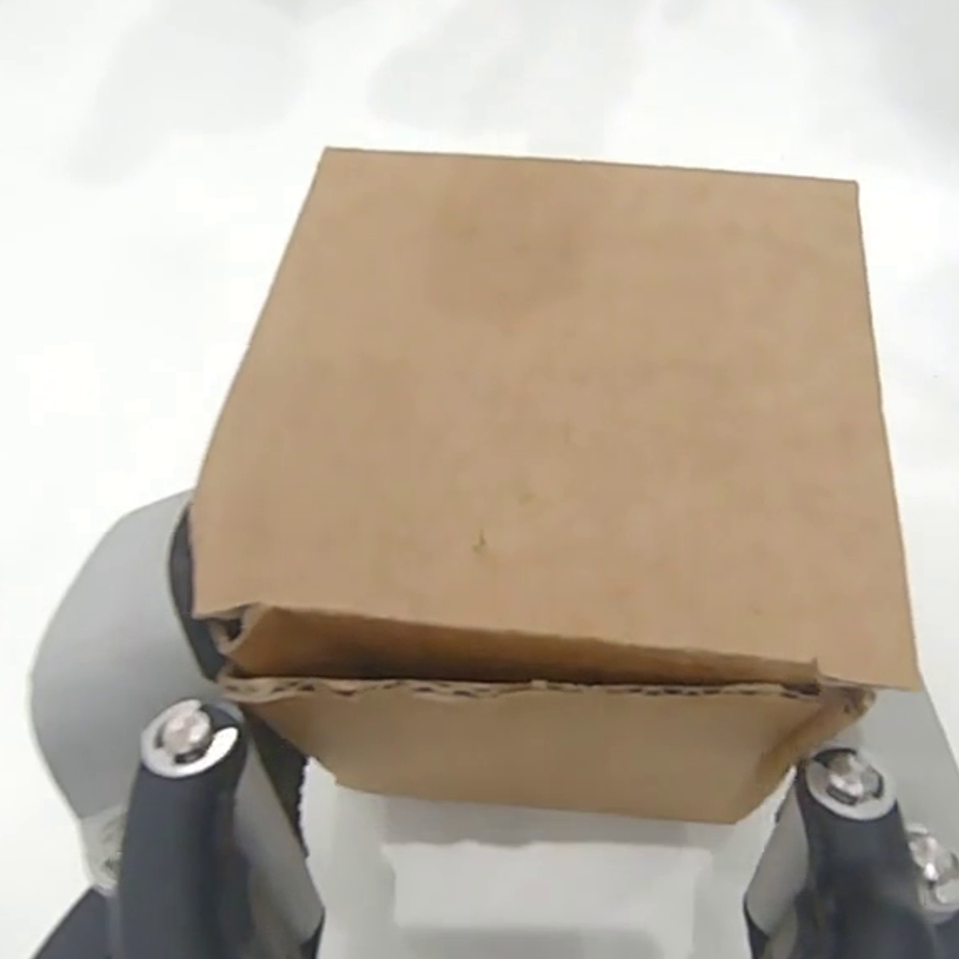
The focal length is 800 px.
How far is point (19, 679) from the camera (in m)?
0.174
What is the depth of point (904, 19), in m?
0.269
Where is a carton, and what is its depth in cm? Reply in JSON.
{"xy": [562, 431], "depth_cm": 9.7}
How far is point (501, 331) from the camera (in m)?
0.106
